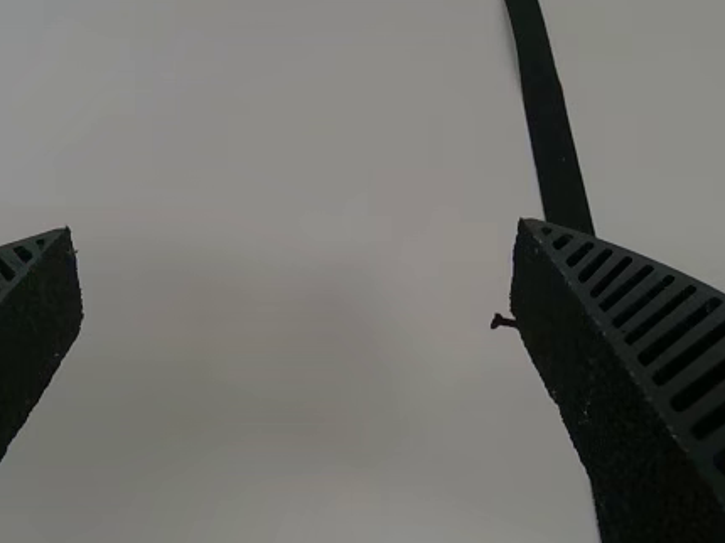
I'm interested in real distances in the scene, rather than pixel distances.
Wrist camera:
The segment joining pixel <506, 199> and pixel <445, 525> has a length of 7.0 inches.
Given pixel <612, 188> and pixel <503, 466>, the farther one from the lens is pixel <612, 188>.
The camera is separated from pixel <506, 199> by 14.4 inches.
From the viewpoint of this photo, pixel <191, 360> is 11.9 inches away.
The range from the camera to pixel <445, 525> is 10.5 inches.
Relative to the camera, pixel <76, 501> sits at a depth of 10.4 inches.
